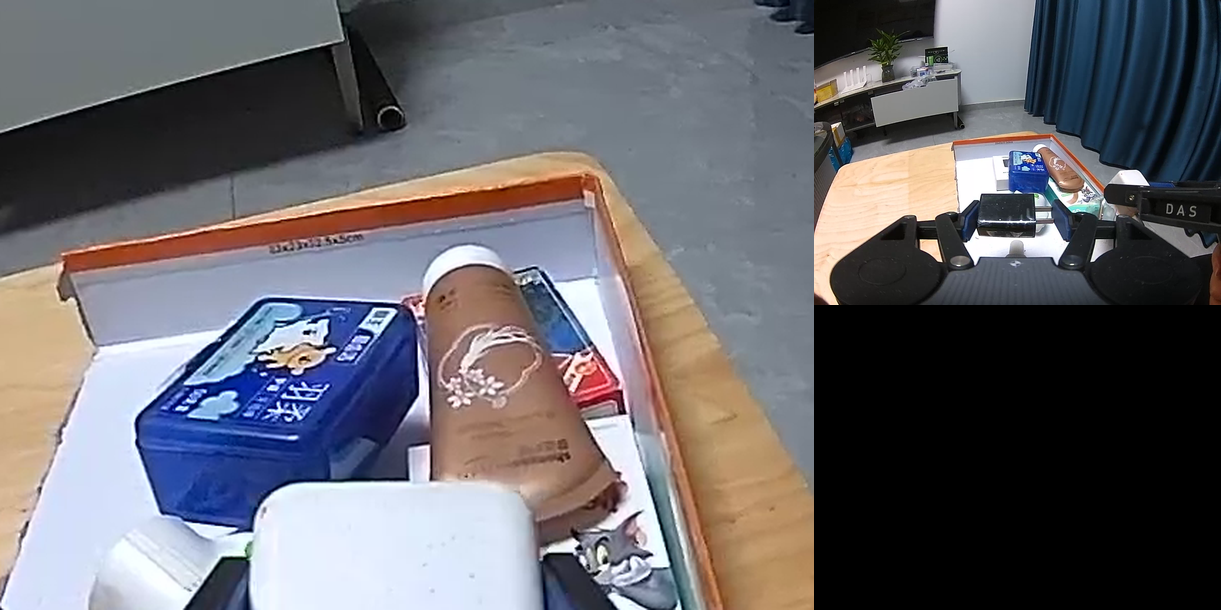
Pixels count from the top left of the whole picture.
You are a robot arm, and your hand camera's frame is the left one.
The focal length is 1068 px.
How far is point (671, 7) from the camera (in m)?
1.74
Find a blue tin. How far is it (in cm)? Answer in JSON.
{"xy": [278, 405], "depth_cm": 30.3}
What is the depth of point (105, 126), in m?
1.74
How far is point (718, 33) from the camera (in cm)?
163.1
